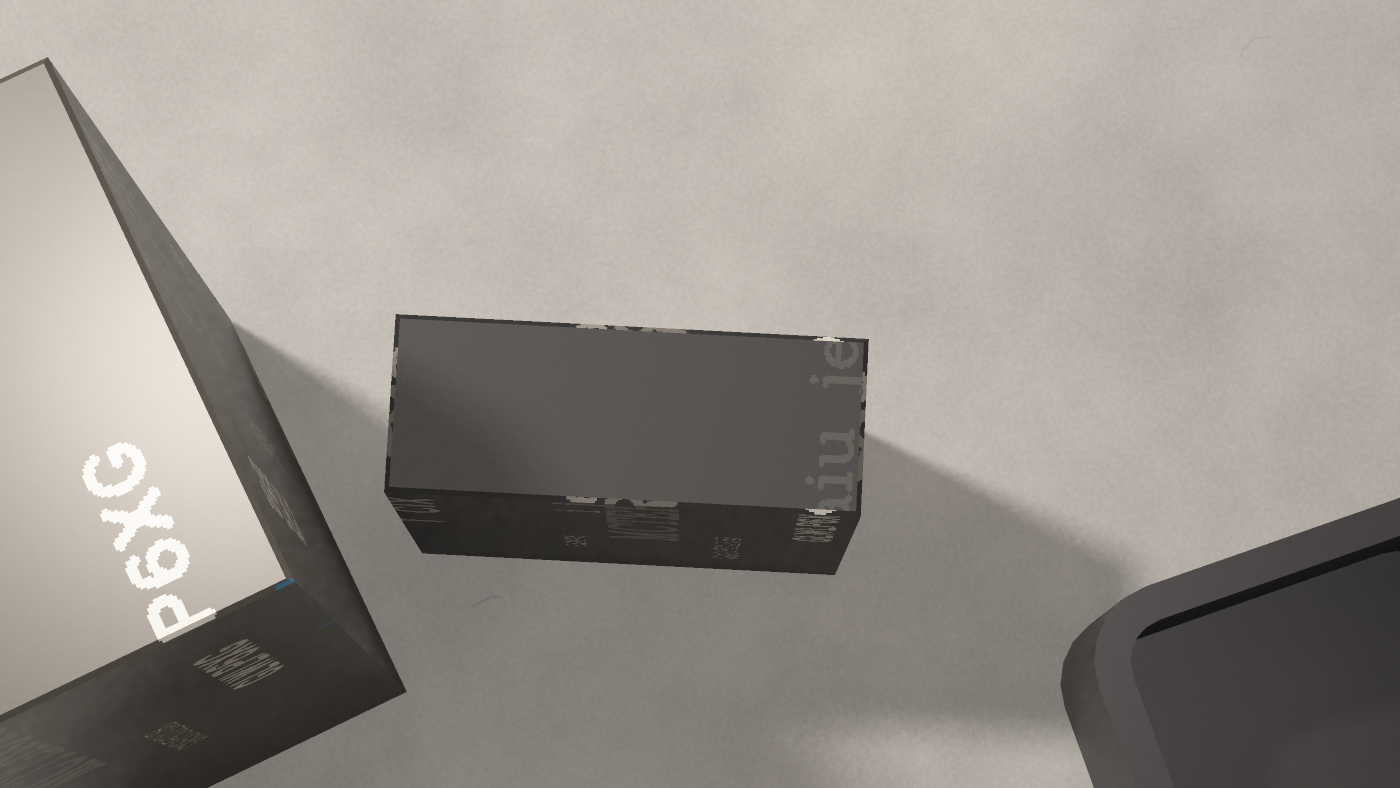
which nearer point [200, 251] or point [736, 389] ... Point [736, 389].
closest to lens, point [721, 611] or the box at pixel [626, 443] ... The box at pixel [626, 443].
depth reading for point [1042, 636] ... 67.4 centimetres.
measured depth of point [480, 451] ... 58.5 centimetres.
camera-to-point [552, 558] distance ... 67.2 centimetres.
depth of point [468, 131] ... 68.7 centimetres.
